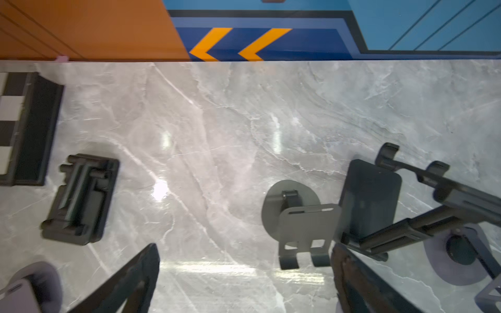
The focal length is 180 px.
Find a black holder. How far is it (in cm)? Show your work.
Pixel: (75, 222)
Edges: (57, 193), (109, 205)
Size in pixels = √((109 − 57)² + (205 − 193)²) = 53 px
Physical size ≈ 7.2 cm
Distance = focal length × physical size / size in pixels = 180 × 7.2 / 53 = 24.5 cm
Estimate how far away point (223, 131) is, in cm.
27.7
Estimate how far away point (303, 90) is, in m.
0.283
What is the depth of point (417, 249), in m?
0.239
